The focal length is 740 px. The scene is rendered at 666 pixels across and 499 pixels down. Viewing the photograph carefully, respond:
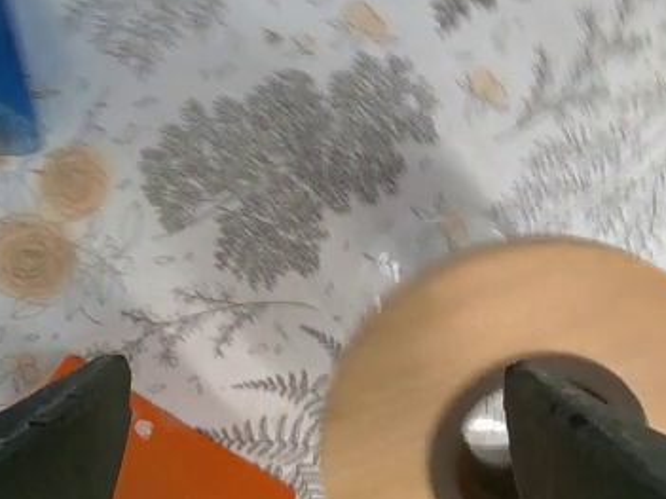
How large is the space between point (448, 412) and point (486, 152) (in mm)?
161

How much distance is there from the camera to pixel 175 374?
344mm

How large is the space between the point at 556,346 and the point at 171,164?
19.2 cm

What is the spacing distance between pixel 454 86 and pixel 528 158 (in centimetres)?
4.6

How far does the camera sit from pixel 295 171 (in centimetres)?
32.5

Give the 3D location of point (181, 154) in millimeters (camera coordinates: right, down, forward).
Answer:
(-66, -41, 321)

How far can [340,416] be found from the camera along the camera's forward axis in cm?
19.4

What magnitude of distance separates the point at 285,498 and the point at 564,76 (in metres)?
0.230

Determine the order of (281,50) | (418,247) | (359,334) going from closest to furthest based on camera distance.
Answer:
(359,334), (281,50), (418,247)

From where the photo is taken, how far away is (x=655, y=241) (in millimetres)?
341

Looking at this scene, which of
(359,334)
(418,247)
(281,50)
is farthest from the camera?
(418,247)

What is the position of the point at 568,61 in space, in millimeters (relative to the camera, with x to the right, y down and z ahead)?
(101, -80, 320)

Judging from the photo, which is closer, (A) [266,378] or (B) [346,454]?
(B) [346,454]

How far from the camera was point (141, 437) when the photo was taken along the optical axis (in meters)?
0.340

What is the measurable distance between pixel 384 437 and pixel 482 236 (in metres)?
0.160

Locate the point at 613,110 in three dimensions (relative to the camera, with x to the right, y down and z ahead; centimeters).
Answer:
(12.3, -6.0, 32.6)

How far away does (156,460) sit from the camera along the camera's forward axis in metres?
0.318

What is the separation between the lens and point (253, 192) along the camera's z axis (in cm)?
32.6

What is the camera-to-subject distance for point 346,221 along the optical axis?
331 mm

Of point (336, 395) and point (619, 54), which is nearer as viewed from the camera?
point (336, 395)

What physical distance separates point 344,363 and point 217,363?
0.538 ft

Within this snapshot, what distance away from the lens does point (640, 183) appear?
1.096ft

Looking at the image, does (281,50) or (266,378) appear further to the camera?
(266,378)
